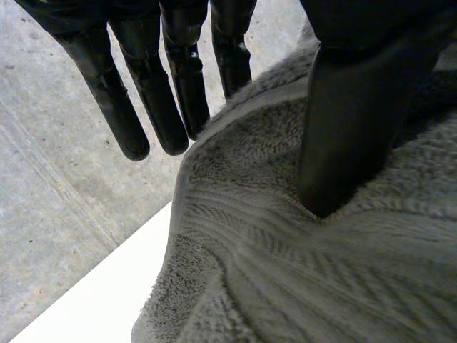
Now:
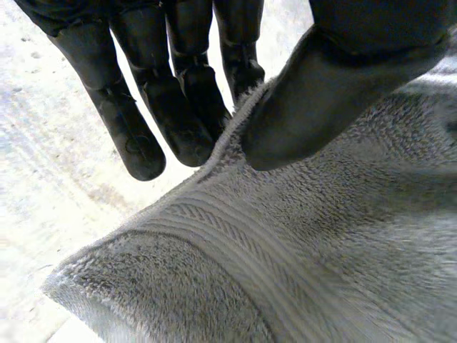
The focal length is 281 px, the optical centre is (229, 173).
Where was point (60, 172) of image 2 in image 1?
[44, 156]
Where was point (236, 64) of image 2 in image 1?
moved
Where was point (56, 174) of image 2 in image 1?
[39, 158]
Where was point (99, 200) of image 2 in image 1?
[85, 191]
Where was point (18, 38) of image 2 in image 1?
[18, 18]
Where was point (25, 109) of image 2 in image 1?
[14, 87]
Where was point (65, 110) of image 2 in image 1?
[58, 93]
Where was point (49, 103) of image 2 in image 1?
[42, 84]
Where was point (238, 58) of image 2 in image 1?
moved
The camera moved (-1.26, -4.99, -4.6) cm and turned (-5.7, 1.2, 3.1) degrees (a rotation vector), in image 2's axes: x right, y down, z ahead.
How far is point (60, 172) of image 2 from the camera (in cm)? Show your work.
In image 1: (44, 156)
Lens distortion: small
Corrected for the turn = (44, 156) rotated by (5.7, -1.2, -3.1) degrees = (32, 138)
Shift in y = 138 − 172 = -34 px
Pixels from centre = 138 − 173 = -35 px
Depth = (focal length × move down − pixels from centre × move ahead) ÷ shift = (281 × (-4.99) − (-35) × (-4.6)) ÷ (-34) = (-1402.19 − 161) ÷ (-34) = -1563.19 ÷ (-34) = 46.0 cm
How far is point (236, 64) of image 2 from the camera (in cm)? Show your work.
In image 1: it moved, so can't triangulate
Depth by eye ≈ 14.7 cm
